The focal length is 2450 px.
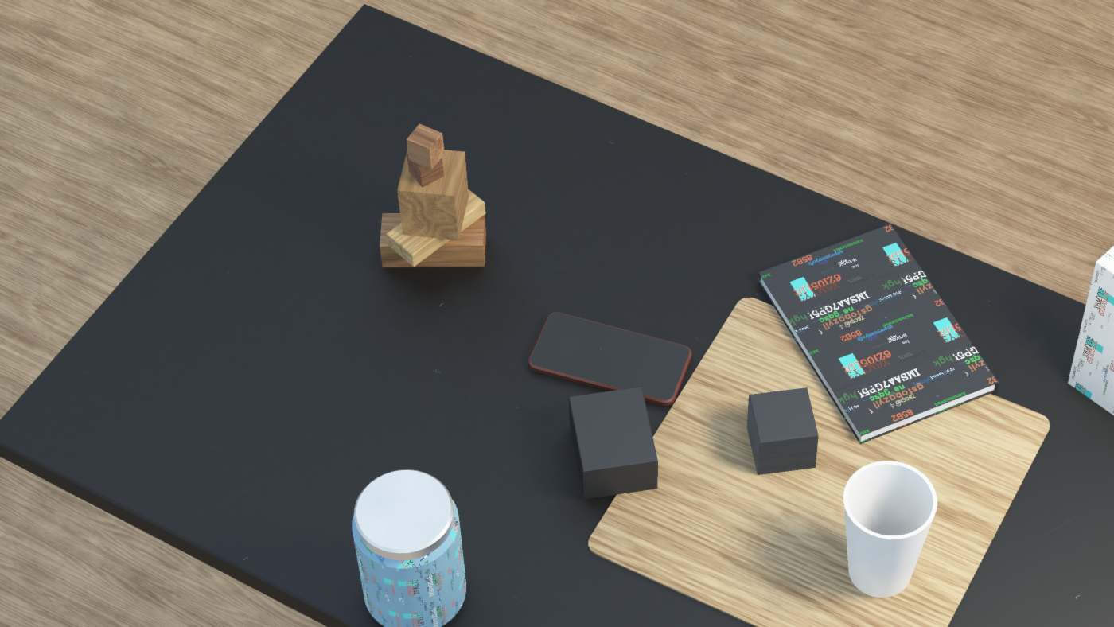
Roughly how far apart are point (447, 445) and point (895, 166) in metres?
1.23

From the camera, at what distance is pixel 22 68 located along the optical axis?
341.4 centimetres

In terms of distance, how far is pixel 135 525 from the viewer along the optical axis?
7.195ft

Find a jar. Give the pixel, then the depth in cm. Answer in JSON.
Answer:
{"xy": [409, 550], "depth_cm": 198.8}

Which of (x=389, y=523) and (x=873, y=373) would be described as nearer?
(x=389, y=523)

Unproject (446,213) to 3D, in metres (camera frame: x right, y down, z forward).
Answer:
(-0.102, -0.092, 2.260)

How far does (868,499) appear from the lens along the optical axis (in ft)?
6.81

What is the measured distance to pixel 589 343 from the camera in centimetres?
226.4

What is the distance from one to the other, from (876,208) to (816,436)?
1122mm

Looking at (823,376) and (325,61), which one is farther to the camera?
(325,61)

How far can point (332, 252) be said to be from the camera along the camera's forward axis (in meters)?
2.35

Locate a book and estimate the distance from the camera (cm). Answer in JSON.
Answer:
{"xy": [877, 333], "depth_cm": 225.2}

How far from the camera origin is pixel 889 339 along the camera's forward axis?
2247mm

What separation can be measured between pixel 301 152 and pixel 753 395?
0.55 m

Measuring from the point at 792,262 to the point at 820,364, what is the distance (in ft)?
0.40

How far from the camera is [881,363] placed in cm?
223.1

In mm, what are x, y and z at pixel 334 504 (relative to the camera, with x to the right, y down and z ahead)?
(-197, 169, 2174)

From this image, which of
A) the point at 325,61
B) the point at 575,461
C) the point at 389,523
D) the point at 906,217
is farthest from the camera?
the point at 906,217

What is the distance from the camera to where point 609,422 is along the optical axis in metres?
2.16
